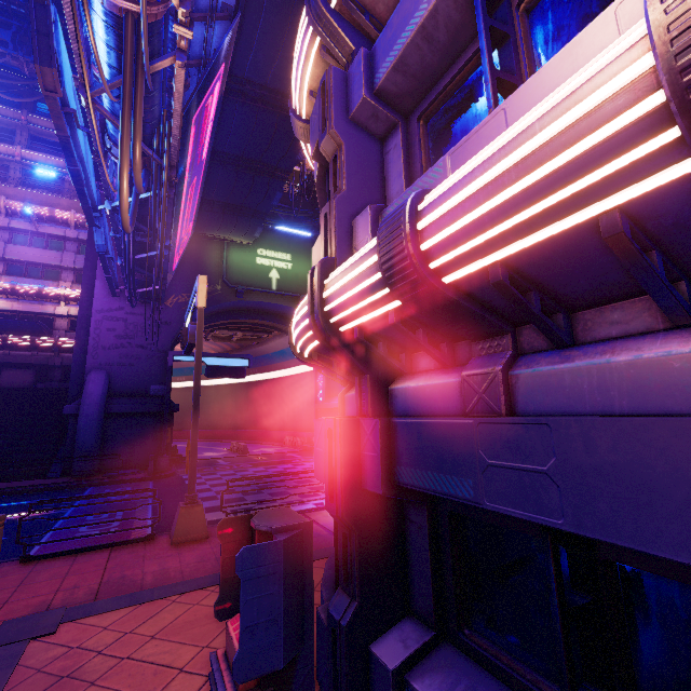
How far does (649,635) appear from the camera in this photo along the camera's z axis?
2.22 metres

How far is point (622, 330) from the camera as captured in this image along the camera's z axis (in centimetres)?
224

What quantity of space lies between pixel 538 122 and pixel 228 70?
1415 centimetres

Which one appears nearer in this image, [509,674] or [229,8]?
[509,674]

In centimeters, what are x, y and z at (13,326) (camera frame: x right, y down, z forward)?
(-2769, -158, 2881)

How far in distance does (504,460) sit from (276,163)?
18891mm

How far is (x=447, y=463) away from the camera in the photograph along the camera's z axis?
2.88 meters

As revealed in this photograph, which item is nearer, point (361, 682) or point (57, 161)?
point (361, 682)

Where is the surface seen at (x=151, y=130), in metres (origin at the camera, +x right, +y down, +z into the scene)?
(-5.48, -6.09, 9.77)

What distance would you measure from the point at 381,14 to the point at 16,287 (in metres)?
38.8

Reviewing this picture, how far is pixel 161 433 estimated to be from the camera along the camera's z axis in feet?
73.3

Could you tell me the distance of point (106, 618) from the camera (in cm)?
545

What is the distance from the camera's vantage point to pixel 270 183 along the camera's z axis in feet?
62.8

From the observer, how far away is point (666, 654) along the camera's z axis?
214cm

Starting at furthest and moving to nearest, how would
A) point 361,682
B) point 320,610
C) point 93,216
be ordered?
point 93,216, point 320,610, point 361,682

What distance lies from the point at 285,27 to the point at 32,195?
117 feet

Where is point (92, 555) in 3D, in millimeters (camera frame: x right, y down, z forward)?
(-5857, 4858, 7992)

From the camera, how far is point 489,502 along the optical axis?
2.51 m

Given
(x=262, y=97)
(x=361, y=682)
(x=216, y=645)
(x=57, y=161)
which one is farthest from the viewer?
(x=57, y=161)

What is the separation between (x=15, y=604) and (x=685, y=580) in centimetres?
915

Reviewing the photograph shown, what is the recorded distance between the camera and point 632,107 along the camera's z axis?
1.42 m

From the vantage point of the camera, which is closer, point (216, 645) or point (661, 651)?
point (661, 651)

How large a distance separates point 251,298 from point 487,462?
26556 mm
